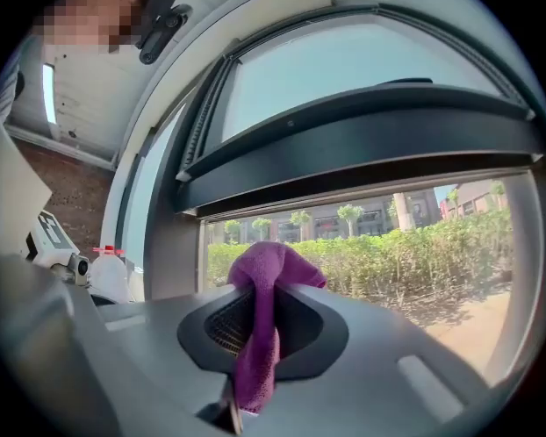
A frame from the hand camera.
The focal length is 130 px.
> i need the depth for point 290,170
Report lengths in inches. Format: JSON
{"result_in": 6.3}
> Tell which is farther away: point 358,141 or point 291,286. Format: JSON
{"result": "point 358,141"}
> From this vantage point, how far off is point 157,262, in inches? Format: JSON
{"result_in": 8.9}
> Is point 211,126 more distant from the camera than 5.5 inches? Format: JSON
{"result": true}
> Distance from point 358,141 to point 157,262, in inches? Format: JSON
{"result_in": 16.3}
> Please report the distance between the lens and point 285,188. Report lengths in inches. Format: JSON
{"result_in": 8.6}
